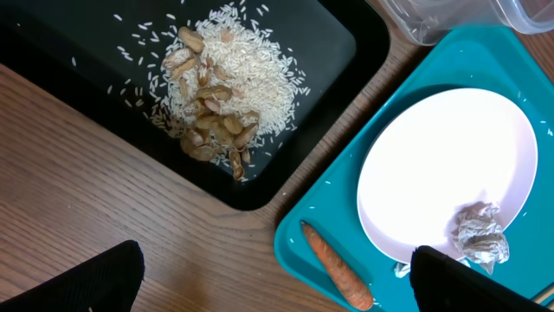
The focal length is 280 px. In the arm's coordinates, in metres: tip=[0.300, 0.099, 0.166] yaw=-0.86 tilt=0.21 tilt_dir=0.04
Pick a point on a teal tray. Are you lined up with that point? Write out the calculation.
Teal tray: at (479, 59)
Going straight down, the gripper lands at: (252, 140)
Gap right in the image ≈ 0.211 m
Gap up in the image ≈ 0.073 m
Image right, in the arm's axes = (cos(yaw), sin(yaw)) = (cos(-0.86), sin(-0.86)) = (0.652, -0.758)
Image up, in the arm's axes = (-sin(yaw), cos(yaw)) = (0.758, 0.652)
Move = gap right * image right + gap up * image up = 0.211 * (0.652, -0.758) + 0.073 * (0.758, 0.652) = (0.193, -0.112) m
New position = tip + move = (0.300, 0.099) + (0.193, -0.112) = (0.493, -0.013) m
Length of the move = sqrt(0.193^2 + (-0.112)^2) = 0.223 m
Lined up (within 0.02 m)? 0.223 >= 0.02, so no
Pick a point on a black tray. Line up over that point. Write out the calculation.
Black tray: at (54, 30)
Going straight down, the gripper lands at: (252, 140)
Gap right in the image ≈ -0.149 m
Gap up in the image ≈ 0.089 m
Image right, in the arm's axes = (cos(yaw), sin(yaw)) = (cos(-0.86), sin(-0.86)) = (0.652, -0.758)
Image up, in the arm's axes = (-sin(yaw), cos(yaw)) = (0.758, 0.652)
Move = gap right * image right + gap up * image up = -0.149 * (0.652, -0.758) + 0.089 * (0.758, 0.652) = (-0.030, 0.171) m
New position = tip + move = (0.300, 0.099) + (-0.030, 0.171) = (0.270, 0.270) m
Length of the move = sqrt((-0.030)^2 + 0.171^2) = 0.174 m
Already lined up (within 0.02 m)? 0.174 >= 0.02, so no
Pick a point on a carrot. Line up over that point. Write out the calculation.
Carrot: at (351, 285)
Going straight down, the gripper lands at: (252, 140)
Gap right in the image ≈ 0.099 m
Gap up in the image ≈ -0.153 m
Image right, in the arm's axes = (cos(yaw), sin(yaw)) = (cos(-0.86), sin(-0.86)) = (0.652, -0.758)
Image up, in the arm's axes = (-sin(yaw), cos(yaw)) = (0.758, 0.652)
Move = gap right * image right + gap up * image up = 0.099 * (0.652, -0.758) + (-0.153) * (0.758, 0.652) = (-0.051, -0.175) m
New position = tip + move = (0.300, 0.099) + (-0.051, -0.175) = (0.249, -0.076) m
Length of the move = sqrt((-0.051)^2 + (-0.175)^2) = 0.182 m
Already lined up (within 0.02 m)? 0.182 >= 0.02, so no
